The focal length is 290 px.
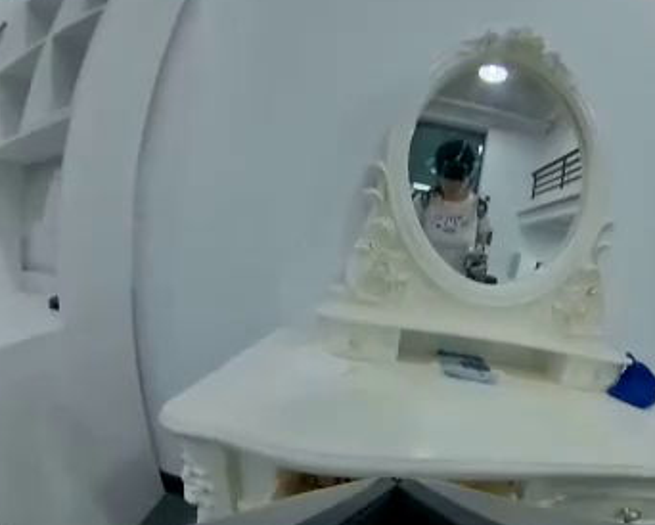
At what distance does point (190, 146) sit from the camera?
32.31 inches

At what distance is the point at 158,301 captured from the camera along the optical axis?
858mm

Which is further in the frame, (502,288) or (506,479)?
(502,288)

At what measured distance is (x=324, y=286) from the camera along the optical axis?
0.73 m

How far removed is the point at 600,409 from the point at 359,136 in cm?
81.0

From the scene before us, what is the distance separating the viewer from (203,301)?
2.678 ft

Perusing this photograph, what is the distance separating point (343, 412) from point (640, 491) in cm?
47.9

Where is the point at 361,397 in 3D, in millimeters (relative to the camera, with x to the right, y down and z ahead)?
(46, 204, 408)

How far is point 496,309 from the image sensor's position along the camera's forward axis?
0.60m

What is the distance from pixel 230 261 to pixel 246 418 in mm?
515

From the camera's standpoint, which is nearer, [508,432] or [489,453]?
[489,453]

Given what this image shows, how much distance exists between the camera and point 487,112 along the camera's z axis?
63.6cm

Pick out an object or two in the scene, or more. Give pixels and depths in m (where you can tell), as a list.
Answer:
- table (437,426): 0.329 m
- oval mirror (485,175)

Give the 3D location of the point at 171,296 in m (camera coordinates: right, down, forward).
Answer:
(-0.462, 0.081, 0.845)

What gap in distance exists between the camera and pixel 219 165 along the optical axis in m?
0.80

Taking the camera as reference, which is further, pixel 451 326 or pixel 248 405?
pixel 451 326

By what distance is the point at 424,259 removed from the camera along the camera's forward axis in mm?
637

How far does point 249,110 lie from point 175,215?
1.130 feet
